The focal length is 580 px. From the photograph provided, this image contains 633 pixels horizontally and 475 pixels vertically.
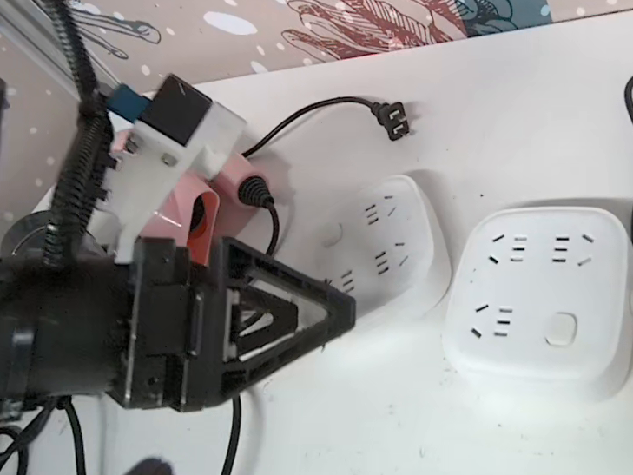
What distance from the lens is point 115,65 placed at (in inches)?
33.32

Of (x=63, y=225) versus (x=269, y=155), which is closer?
(x=63, y=225)

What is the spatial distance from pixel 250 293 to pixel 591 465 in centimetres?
18.0

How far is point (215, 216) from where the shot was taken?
51.4 centimetres

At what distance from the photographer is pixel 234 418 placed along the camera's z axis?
40.4 centimetres

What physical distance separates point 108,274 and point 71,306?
1.8cm

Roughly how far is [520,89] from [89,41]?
604mm

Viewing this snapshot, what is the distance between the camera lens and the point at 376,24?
22.94 inches

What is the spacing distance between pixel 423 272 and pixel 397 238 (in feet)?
0.113

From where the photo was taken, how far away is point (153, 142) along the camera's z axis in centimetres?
31.2

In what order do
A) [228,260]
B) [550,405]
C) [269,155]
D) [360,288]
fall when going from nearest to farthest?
[228,260] < [550,405] < [360,288] < [269,155]

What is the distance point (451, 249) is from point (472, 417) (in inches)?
4.27

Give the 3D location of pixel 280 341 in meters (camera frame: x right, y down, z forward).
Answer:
(-0.013, 0.043, 0.290)

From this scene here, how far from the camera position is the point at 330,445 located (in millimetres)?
365

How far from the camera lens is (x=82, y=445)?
0.485 m

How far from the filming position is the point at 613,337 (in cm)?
26.2

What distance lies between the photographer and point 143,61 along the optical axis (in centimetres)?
81.1

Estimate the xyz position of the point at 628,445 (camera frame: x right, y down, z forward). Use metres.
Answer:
(0.147, 0.093, 0.263)

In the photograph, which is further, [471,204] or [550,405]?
[471,204]

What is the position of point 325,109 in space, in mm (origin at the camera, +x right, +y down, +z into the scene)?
(11, -114, 566)

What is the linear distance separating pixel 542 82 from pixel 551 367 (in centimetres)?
23.2

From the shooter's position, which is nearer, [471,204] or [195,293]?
[195,293]

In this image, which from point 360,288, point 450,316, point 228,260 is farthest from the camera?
point 360,288
